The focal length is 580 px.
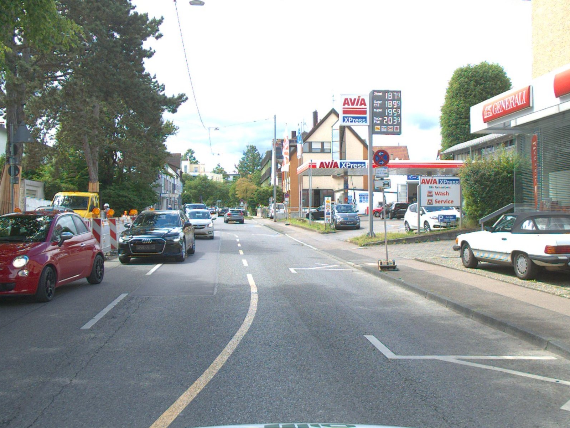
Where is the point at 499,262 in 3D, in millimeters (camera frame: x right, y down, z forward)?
(4812, 1030, 12936)

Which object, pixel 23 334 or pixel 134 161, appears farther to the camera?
pixel 134 161

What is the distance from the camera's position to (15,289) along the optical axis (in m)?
9.19

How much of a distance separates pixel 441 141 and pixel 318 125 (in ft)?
57.3

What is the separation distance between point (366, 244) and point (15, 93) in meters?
16.9

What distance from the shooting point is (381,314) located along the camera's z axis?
8.62 m

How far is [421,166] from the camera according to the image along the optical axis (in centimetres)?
4574

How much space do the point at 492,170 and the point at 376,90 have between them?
600 centimetres

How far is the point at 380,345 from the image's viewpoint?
6.63 m

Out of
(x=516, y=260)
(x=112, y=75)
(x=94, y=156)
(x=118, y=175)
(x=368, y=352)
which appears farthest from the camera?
(x=118, y=175)

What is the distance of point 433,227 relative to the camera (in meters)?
25.8

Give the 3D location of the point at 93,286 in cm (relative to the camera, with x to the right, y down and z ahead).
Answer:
(-379, 136, 1133)

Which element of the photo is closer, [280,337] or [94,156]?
[280,337]

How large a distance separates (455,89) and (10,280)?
230 ft

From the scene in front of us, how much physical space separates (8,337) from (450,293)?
703cm

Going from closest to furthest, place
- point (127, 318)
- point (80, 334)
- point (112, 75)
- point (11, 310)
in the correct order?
point (80, 334)
point (127, 318)
point (11, 310)
point (112, 75)

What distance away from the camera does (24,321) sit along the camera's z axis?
25.3 ft

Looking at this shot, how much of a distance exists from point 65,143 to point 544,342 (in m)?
44.2

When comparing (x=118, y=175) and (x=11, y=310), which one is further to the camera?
(x=118, y=175)

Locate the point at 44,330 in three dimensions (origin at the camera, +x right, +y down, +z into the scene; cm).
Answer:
(-301, 139, 719)

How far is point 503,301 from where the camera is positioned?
9.21m

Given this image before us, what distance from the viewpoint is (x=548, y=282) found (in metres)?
11.0

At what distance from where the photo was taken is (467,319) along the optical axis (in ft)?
27.9
